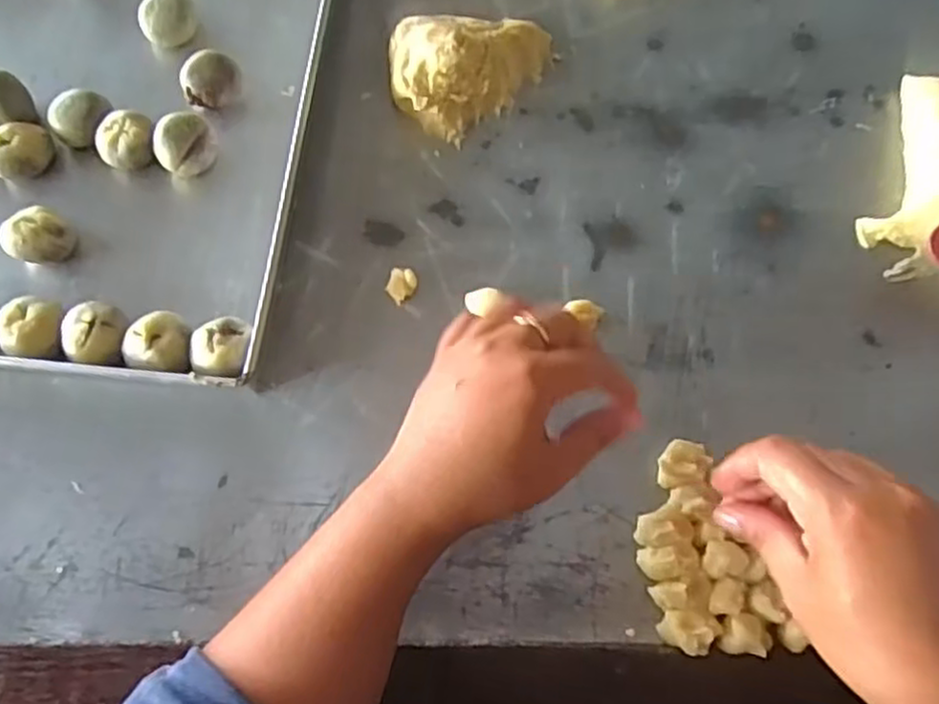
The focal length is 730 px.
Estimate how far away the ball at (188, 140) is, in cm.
48.9
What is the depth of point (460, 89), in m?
0.475
